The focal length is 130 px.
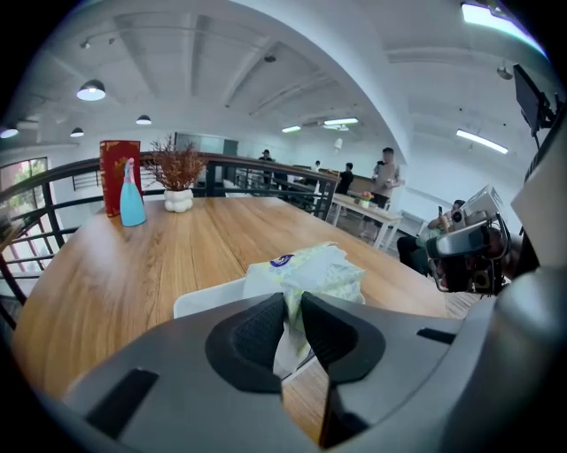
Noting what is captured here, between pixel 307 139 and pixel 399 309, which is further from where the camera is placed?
pixel 307 139

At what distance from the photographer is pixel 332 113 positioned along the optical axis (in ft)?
11.205

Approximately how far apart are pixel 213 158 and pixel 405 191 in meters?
4.917

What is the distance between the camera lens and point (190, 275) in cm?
21.4

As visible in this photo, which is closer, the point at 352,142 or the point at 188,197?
the point at 188,197

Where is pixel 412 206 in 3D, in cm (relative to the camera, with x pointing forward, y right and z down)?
(321.5, 381.9, -65.2)

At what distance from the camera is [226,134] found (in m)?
4.401

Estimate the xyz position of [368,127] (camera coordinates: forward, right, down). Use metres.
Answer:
(3.332, 2.577, -3.219)

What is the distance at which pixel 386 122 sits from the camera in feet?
5.128

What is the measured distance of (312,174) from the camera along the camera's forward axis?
1.262 m

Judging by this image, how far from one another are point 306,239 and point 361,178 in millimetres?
4872

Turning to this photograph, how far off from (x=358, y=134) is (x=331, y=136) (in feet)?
3.319

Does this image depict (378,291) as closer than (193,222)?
Yes

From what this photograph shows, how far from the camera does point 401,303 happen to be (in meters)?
0.234

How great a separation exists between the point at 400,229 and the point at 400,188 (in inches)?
51.85

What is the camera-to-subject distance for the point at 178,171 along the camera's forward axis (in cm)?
36.3

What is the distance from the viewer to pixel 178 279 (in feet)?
0.648

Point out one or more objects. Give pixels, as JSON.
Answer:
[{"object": "tissues", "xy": [308, 271]}]
